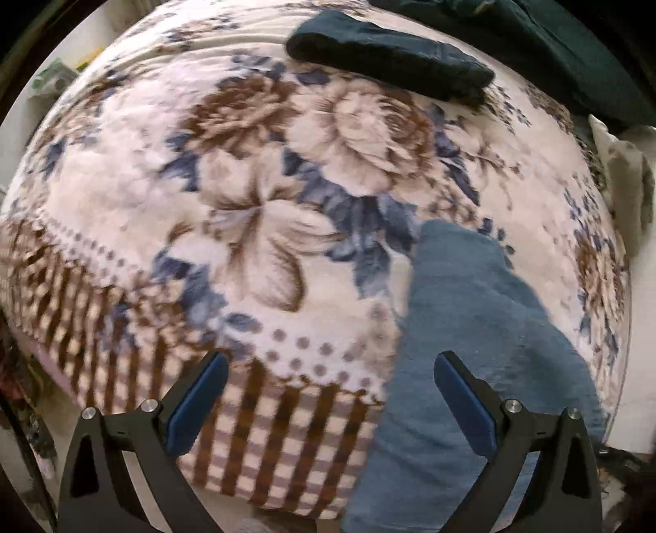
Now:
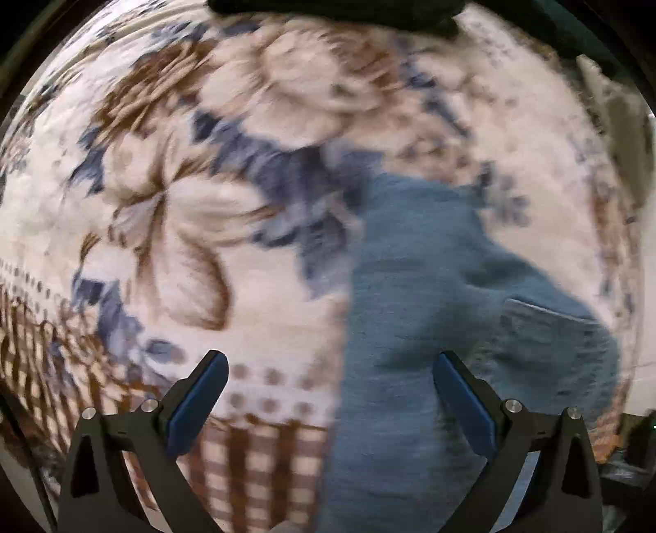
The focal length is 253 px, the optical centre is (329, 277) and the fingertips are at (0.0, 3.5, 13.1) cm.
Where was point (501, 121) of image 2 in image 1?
[506, 185]
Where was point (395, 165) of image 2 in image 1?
[423, 215]
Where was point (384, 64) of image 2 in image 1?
[423, 134]
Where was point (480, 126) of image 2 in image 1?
[489, 189]
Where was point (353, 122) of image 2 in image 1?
[397, 181]
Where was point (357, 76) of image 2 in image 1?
[403, 144]
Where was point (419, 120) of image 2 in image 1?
[444, 183]
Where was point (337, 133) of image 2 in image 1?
[387, 188]
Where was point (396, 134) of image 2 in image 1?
[426, 192]
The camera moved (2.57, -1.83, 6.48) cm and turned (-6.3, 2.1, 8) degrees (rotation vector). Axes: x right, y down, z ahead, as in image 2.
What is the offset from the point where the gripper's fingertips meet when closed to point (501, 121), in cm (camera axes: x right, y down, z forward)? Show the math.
Match in image 1: (506, 185)
Lens distortion: too large to triangulate
Depth by eye: about 16.0 cm
Right of the camera: about 16.0 cm
Down from the camera: about -14.5 cm
Offset = (right, down, depth) - fingertips = (16.0, -14.5, 16.0) - (0.0, 3.5, 13.1) = (16.0, -18.0, 2.9) cm
Is that point where the fingertips would close? no
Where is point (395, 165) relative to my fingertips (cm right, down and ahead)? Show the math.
Match in image 1: (423, 215)
Lens distortion: too large to triangulate
Depth by eye: about 14.0 cm
Right of the camera: about 4.0 cm
Down from the camera: about -6.9 cm
Offset = (right, down, depth) - fingertips = (4.0, -6.9, 14.0) - (0.0, 3.5, 13.1) = (4.0, -10.4, 0.9) cm
Is that point where the fingertips would close? no
